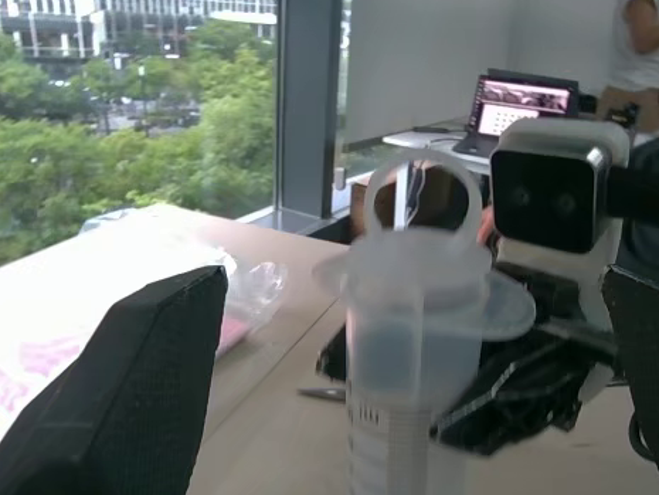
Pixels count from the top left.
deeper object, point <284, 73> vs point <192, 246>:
Point <284, 73>
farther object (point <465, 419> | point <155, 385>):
Point <465, 419>
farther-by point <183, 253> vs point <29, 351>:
0.145 m
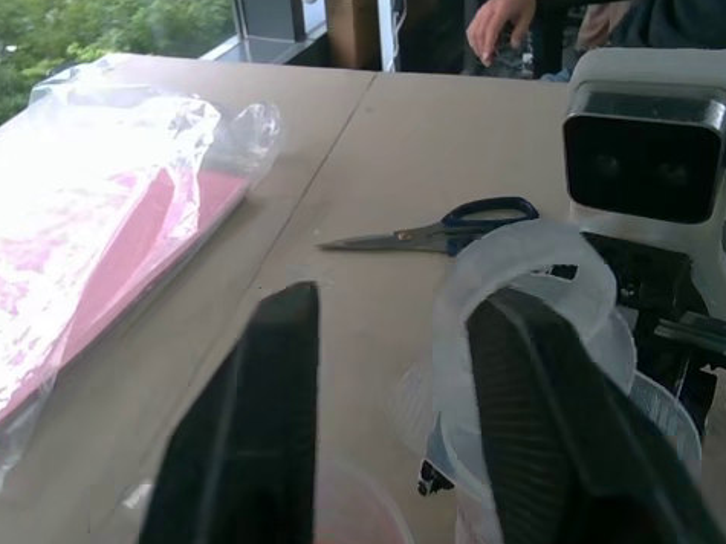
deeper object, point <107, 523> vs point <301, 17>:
Point <301, 17>
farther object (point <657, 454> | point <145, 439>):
Point <145, 439>
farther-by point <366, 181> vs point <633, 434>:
0.431 m
